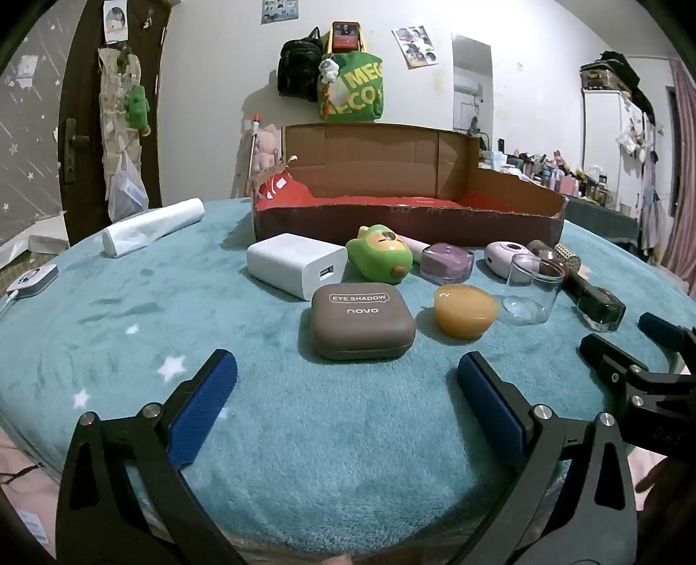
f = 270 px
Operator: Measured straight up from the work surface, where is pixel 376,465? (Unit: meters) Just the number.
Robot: 0.000
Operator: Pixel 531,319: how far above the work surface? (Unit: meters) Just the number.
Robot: 0.000
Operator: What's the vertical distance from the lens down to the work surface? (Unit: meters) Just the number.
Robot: 0.085
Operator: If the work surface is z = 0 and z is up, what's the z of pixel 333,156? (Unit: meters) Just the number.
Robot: 0.077
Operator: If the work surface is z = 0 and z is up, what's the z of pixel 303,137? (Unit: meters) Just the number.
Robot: 0.113
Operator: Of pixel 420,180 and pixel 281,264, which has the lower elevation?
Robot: pixel 281,264
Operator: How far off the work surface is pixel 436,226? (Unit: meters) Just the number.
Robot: 0.022
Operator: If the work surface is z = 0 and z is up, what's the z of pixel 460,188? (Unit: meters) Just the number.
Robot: 0.030
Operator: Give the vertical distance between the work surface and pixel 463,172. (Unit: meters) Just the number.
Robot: 0.064
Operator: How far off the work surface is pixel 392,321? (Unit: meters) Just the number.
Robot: 0.015
